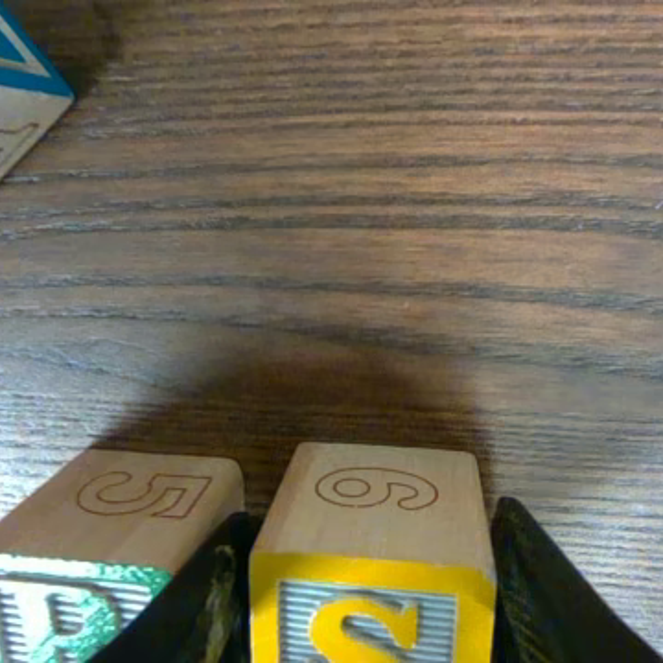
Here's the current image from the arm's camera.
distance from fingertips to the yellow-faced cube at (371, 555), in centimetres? 2.3 centimetres
